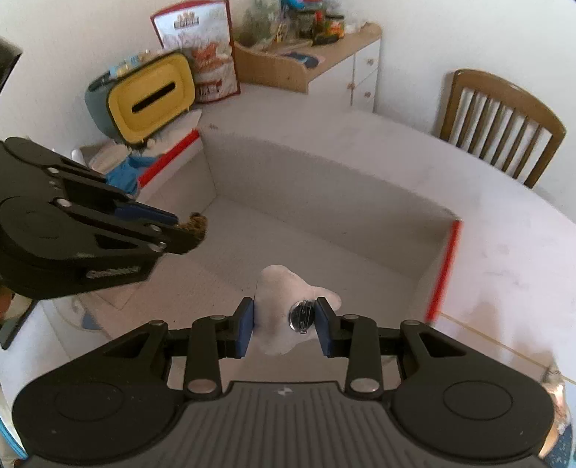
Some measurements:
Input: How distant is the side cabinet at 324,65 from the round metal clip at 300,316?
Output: 0.626 m
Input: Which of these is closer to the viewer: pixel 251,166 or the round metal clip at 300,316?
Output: the round metal clip at 300,316
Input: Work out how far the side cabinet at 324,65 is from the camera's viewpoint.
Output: 0.566 m
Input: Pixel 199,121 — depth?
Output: 0.488 m
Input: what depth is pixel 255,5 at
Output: 0.584 m
